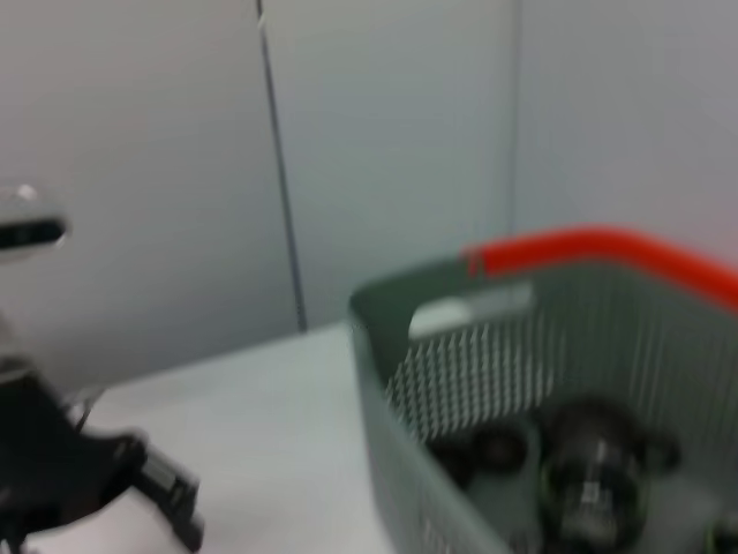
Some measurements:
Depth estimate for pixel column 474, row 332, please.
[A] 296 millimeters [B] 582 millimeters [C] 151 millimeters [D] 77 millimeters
[B] 582 millimeters

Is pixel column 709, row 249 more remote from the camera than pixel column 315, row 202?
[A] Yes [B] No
[B] No

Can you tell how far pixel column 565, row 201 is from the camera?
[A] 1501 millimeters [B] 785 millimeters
[B] 785 millimeters

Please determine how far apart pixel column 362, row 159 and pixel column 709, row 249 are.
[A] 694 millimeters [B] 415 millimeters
[B] 415 millimeters

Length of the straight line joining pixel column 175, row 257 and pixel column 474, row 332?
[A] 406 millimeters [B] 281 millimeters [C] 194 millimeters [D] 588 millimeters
[A] 406 millimeters

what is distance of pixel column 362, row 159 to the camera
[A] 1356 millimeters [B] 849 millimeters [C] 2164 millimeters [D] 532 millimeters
[B] 849 millimeters

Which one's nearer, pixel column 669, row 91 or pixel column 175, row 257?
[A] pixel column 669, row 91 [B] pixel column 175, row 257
[A] pixel column 669, row 91

